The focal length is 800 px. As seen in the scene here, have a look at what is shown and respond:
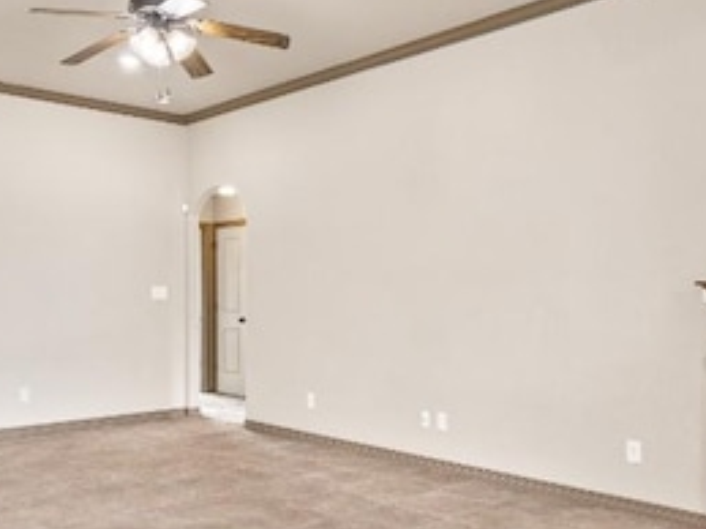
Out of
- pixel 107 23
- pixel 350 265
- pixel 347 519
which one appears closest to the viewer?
pixel 347 519

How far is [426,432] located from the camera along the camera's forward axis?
19.1 ft

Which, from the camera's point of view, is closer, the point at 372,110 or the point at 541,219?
the point at 541,219

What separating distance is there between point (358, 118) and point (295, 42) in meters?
0.85

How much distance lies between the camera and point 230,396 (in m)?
9.57

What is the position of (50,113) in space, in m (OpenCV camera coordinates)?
(-2.75, -1.36, 7.18)

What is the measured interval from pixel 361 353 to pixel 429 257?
3.41 feet

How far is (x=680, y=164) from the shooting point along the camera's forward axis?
14.9 ft

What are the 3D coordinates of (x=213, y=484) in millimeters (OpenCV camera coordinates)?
(-945, 1480, 5276)

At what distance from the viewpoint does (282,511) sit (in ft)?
15.2

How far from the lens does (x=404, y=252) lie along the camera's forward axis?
604cm

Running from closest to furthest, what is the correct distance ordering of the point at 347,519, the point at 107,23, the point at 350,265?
the point at 347,519 → the point at 107,23 → the point at 350,265

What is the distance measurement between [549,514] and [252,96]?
14.9ft

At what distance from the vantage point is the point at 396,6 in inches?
207

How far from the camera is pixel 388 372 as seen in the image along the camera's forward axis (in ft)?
20.1

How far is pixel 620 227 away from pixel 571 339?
2.41 ft

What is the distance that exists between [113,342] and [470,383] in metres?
3.68

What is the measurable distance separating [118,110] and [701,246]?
5.41m

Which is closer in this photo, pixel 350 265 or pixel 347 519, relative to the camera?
pixel 347 519

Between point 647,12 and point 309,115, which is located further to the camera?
point 309,115

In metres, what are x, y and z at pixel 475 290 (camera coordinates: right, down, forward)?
(0.82, 0.19, 5.52)

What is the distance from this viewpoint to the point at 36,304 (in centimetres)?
701

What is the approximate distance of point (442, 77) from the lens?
580 centimetres
